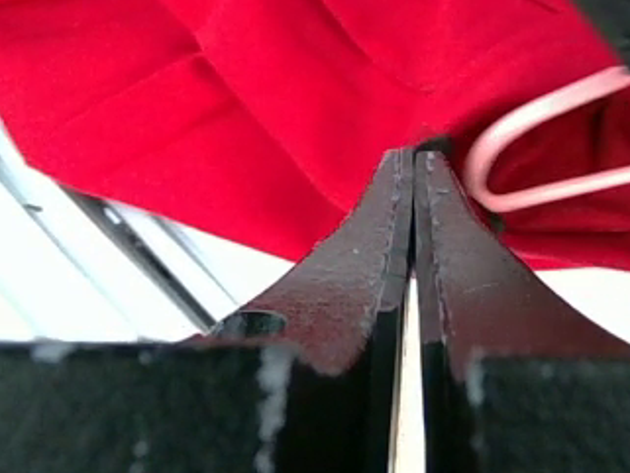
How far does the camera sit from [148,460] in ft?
0.127

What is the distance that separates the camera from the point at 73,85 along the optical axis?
1.134 feet

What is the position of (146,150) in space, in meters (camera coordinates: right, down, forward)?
(-0.070, -0.037, 0.336)

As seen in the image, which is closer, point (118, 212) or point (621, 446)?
point (621, 446)

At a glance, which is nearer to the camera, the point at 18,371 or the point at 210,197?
the point at 18,371

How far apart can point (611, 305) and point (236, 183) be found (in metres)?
0.159

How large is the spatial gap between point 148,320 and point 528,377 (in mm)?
303

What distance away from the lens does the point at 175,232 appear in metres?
0.339

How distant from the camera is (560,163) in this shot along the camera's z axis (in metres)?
0.282

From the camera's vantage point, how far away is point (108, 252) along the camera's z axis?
340mm

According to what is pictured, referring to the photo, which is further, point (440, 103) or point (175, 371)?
point (440, 103)

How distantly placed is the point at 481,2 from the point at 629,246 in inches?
4.35

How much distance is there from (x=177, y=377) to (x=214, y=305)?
28.8 cm

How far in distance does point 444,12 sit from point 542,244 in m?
0.099

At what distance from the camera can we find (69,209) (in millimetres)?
349

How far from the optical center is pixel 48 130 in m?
0.343

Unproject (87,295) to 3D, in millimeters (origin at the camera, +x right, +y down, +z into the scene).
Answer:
(-92, 24, 336)

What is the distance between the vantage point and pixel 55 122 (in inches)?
13.49

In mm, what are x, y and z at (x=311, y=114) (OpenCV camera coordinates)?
(-1, -49, 309)

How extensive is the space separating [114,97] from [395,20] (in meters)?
0.126

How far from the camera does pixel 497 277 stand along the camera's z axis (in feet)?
0.301
